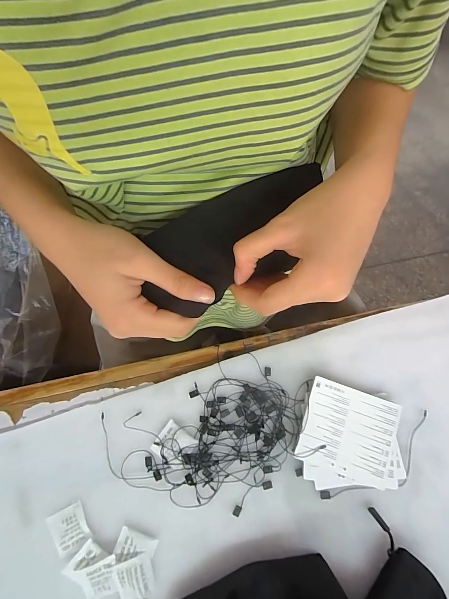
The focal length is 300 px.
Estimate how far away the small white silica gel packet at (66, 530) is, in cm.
31.9
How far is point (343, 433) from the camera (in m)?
0.322
